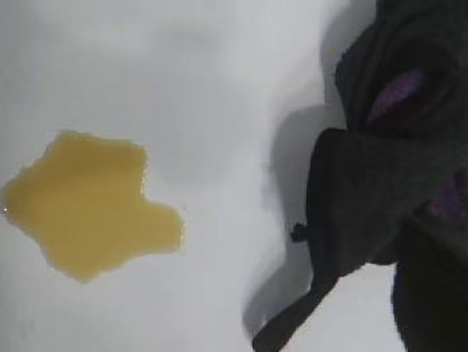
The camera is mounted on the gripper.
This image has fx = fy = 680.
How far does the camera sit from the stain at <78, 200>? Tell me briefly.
About 286 mm.
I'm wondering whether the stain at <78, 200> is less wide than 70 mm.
yep
